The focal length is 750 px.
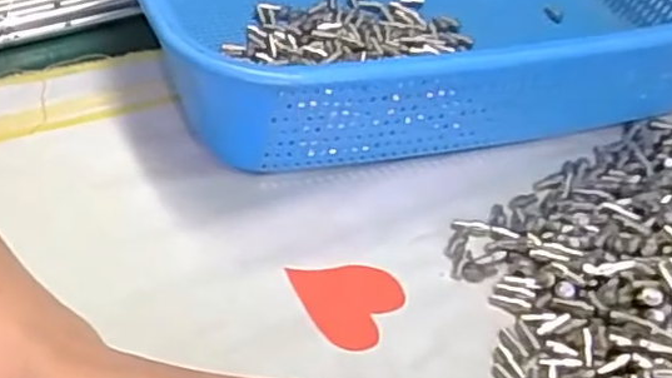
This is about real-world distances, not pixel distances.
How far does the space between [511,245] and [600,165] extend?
74 mm

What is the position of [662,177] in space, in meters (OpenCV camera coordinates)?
(0.129, -0.007, 0.347)

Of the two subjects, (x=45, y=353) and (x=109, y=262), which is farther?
(x=109, y=262)

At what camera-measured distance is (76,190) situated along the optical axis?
0.309 meters

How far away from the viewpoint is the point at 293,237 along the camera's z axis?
30.6 centimetres

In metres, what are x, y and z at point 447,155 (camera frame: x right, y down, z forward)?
(0.046, -0.016, 0.354)

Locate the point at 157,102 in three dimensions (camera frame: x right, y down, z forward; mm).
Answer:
(-89, -43, 359)

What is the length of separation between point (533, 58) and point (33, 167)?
210 mm

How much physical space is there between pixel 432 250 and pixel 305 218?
0.050 m

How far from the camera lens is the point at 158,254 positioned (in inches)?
11.47

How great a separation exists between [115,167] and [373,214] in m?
0.112

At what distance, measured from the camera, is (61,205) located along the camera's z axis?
11.95 inches

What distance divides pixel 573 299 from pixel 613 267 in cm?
1.9

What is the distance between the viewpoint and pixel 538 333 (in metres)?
0.288

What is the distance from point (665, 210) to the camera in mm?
325

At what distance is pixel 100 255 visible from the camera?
28.9 cm

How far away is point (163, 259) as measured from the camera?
0.290m

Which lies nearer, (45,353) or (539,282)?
(45,353)

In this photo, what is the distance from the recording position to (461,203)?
33.5 centimetres

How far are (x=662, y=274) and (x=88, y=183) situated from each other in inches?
8.60
